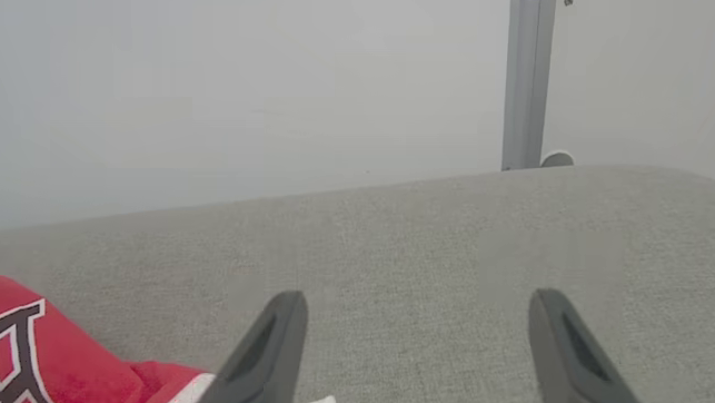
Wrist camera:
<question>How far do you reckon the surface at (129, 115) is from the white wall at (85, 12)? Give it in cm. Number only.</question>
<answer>9.7</answer>
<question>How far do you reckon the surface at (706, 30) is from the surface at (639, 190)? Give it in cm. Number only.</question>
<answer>32.1</answer>
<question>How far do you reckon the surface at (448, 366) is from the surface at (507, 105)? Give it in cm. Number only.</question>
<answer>41.2</answer>
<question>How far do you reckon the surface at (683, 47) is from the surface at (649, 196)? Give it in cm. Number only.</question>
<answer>31.0</answer>
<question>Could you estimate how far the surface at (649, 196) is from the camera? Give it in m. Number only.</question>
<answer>0.401</answer>
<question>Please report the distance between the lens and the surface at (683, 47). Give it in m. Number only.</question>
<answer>0.606</answer>
